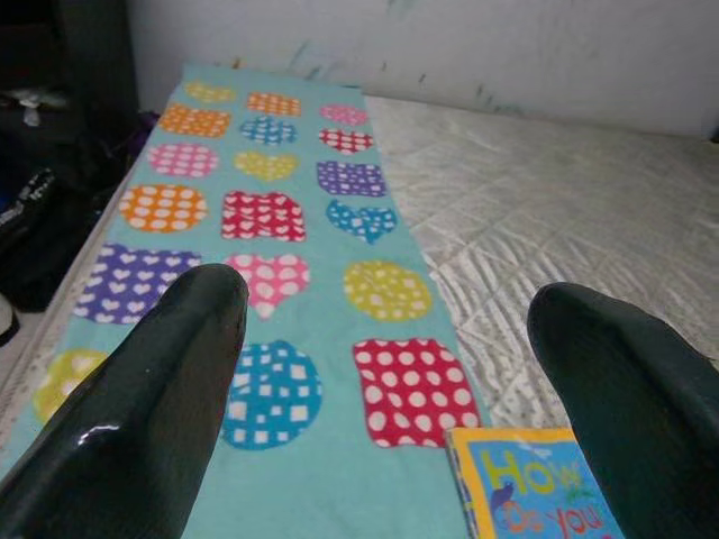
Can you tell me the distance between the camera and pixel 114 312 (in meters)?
0.529

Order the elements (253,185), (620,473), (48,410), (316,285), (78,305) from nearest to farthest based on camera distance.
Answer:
(620,473), (48,410), (78,305), (316,285), (253,185)

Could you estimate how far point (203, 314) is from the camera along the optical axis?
0.253ft

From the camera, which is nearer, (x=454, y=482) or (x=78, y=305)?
(x=454, y=482)

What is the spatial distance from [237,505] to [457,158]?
0.902 meters

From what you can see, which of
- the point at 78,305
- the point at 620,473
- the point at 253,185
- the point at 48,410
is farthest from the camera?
the point at 253,185

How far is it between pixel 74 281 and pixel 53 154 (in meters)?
0.636

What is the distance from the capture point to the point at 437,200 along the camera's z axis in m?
0.908

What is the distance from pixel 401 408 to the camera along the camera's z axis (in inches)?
20.00

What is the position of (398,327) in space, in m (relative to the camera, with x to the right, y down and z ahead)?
(0.043, 0.076, 0.605)

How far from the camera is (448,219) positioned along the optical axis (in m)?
0.856

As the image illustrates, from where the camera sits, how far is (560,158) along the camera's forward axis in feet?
3.993

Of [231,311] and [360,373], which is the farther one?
[360,373]

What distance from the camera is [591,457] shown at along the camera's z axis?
80 mm

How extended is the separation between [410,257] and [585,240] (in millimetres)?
387

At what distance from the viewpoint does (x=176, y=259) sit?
62.3 cm

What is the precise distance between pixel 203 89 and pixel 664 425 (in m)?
1.217

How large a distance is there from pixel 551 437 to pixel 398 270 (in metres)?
0.310

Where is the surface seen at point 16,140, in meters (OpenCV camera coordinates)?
(-0.760, -0.282, 0.991)

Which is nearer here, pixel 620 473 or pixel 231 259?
pixel 620 473

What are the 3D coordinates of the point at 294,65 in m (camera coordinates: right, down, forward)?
(-0.200, -0.579, 1.291)

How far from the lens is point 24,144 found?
99.5 centimetres

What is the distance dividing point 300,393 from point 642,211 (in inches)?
36.85
